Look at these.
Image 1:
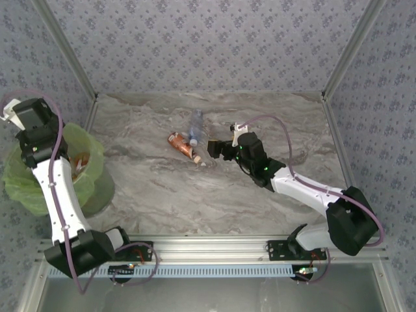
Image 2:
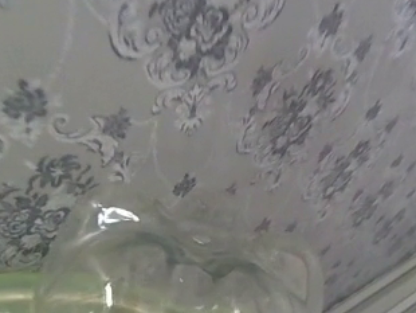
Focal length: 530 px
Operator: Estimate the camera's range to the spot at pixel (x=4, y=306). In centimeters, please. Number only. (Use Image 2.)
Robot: 16.8
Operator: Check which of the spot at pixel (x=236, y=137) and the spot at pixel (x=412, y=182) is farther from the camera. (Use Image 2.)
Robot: spot at pixel (x=412, y=182)
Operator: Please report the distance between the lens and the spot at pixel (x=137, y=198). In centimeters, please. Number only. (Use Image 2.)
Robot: 20.9
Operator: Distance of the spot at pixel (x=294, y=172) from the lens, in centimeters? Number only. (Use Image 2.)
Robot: 27.3
